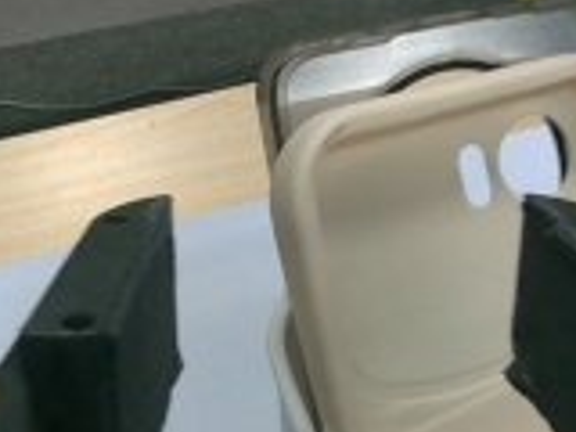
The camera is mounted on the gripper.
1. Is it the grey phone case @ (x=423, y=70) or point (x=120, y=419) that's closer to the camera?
point (x=120, y=419)
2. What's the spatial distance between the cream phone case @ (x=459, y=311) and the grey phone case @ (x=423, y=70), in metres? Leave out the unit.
0.048
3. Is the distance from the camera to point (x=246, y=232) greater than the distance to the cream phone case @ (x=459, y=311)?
Yes
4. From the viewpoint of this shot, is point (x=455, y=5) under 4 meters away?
Yes
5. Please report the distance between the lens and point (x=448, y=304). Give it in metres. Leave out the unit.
0.155
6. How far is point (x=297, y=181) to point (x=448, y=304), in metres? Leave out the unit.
0.044
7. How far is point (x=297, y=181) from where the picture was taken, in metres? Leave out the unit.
0.133
